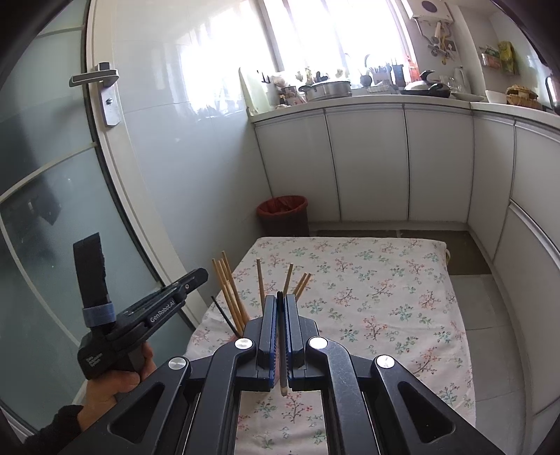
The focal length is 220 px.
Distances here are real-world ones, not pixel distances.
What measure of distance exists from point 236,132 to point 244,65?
0.495 metres

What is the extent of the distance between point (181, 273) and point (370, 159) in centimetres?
98.0

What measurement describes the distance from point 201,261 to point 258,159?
2.221 ft

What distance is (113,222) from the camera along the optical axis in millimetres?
353

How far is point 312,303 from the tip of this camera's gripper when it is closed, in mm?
376

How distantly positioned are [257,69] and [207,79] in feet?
1.908

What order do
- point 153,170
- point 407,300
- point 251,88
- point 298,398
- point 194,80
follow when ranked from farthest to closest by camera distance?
1. point 251,88
2. point 194,80
3. point 153,170
4. point 407,300
5. point 298,398

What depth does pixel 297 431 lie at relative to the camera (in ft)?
0.817

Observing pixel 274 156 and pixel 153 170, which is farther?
pixel 274 156

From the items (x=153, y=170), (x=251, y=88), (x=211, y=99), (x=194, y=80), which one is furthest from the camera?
(x=251, y=88)

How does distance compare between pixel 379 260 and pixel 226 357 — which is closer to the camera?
pixel 226 357

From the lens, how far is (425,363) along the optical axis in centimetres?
28.1

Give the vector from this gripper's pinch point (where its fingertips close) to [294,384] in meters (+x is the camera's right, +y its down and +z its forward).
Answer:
(0.004, 0.013, -0.063)

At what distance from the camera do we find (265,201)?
1.172 meters

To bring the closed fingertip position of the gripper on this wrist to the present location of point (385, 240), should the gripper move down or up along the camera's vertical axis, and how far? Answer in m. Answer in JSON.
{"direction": "up", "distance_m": 0.052}

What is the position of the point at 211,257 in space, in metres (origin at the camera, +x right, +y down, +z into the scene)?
(-0.269, 0.044, 0.809)

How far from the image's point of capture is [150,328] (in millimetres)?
146

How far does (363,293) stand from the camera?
0.472m

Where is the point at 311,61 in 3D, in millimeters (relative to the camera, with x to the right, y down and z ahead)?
(233, -1408, 1186)

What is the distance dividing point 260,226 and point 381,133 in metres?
0.801

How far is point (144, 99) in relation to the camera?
0.449 m

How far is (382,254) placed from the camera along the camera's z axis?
55.7 cm

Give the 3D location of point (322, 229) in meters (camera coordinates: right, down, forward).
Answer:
(0.251, -0.100, 1.301)

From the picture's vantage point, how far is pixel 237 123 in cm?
92.4

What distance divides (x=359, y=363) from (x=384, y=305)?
0.417m

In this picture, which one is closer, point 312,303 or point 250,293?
point 312,303

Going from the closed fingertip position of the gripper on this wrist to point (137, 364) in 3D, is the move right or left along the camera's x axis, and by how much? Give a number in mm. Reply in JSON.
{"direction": "left", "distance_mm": 129}
